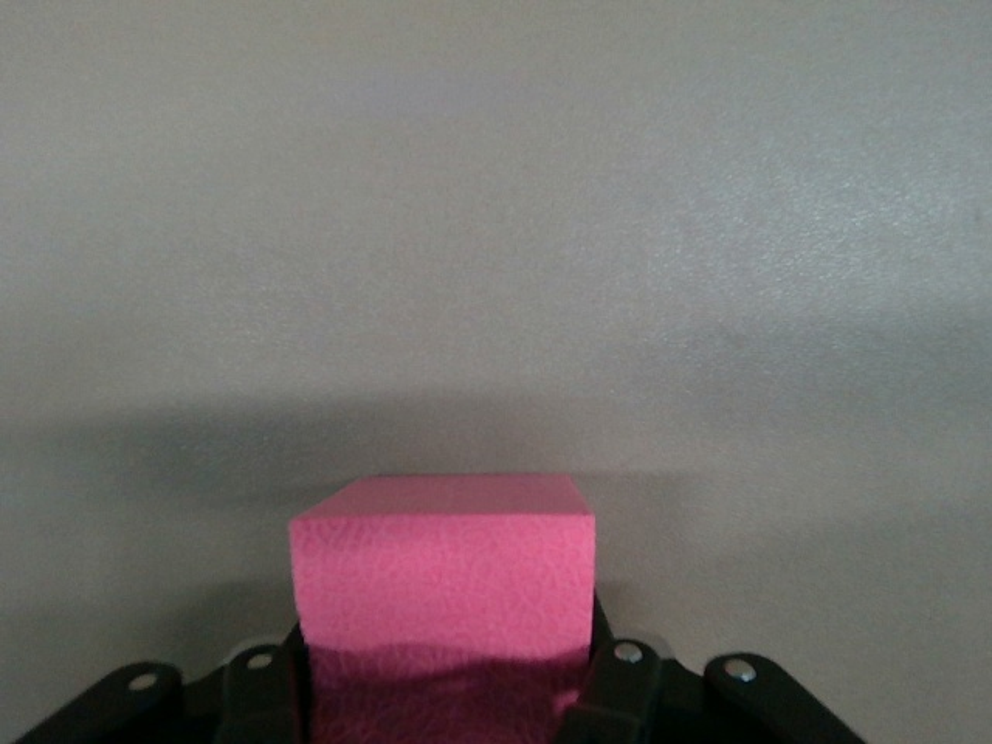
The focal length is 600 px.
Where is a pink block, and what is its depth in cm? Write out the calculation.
Pixel: (442, 585)
Edges: (298, 609), (591, 609)
Size in pixels = 591 - 298 = 293 px
Physical size ≈ 5.8 cm
Depth = focal length × physical size / size in pixels = 600 × 5.8 / 293 = 11.9 cm
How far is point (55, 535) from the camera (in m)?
0.180
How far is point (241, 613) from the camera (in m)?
0.176
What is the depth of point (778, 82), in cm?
16.1
